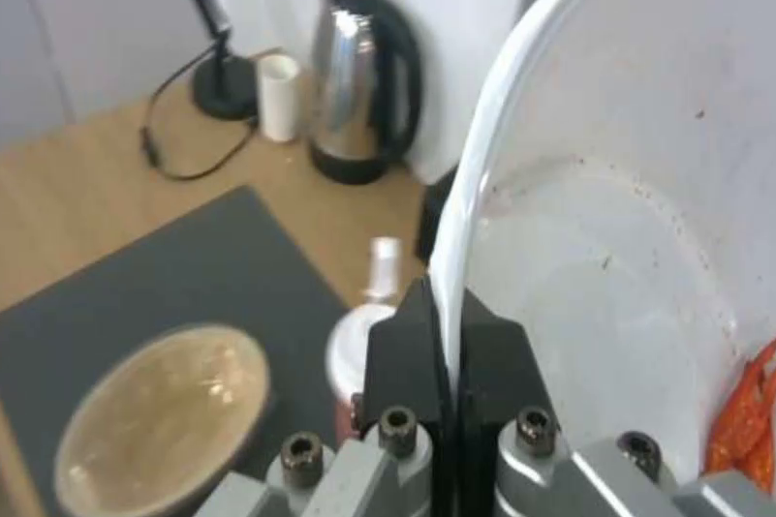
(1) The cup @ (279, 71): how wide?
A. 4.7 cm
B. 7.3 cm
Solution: B.
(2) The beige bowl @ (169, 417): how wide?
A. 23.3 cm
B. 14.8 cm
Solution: B.
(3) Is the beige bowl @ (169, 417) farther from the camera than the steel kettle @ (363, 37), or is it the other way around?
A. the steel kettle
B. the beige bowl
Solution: A.
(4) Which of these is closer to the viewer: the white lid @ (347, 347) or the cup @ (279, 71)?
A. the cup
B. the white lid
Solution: B.
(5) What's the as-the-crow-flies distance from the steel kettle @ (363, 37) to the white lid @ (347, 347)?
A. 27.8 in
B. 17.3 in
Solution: B.
